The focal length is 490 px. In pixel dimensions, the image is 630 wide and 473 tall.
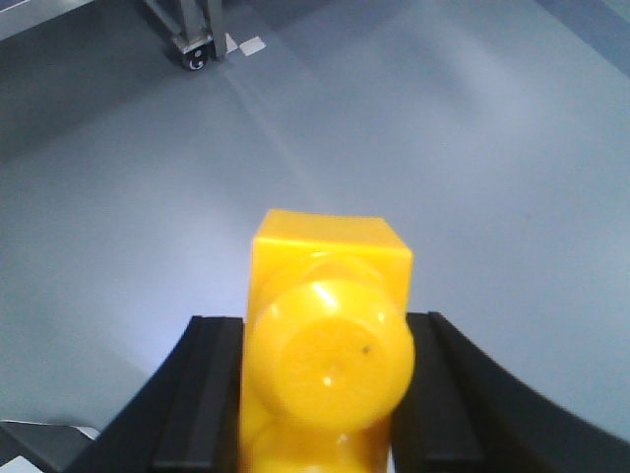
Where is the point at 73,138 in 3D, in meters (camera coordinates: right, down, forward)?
(-0.617, -0.212, 1.265)

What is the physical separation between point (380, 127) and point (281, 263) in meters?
1.304

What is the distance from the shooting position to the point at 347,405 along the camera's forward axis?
0.286ft

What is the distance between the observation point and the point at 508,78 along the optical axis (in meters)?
1.480

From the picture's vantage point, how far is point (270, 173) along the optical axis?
127.2 centimetres

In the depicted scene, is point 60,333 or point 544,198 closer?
point 60,333

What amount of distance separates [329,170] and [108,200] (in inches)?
21.85

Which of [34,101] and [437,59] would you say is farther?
[437,59]

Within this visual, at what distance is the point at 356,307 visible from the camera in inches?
3.42

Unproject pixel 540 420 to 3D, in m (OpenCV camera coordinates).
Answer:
(0.036, 0.031, 0.078)

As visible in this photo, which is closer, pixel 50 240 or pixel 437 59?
pixel 50 240

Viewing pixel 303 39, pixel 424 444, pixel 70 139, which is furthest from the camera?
pixel 303 39

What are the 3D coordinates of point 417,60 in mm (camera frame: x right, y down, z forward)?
(317, -486, 1487)

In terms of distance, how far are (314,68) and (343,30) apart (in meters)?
0.184

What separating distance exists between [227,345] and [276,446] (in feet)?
0.077

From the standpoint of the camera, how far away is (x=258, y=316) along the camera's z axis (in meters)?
0.093

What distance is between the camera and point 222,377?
0.323ft

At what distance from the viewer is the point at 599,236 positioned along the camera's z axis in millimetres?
1255

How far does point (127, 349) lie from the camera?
1053 mm

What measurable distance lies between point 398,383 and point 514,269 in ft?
3.982

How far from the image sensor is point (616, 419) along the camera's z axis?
1056 millimetres

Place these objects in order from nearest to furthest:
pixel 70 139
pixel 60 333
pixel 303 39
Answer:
pixel 60 333
pixel 70 139
pixel 303 39

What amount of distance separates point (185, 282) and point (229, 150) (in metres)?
0.376
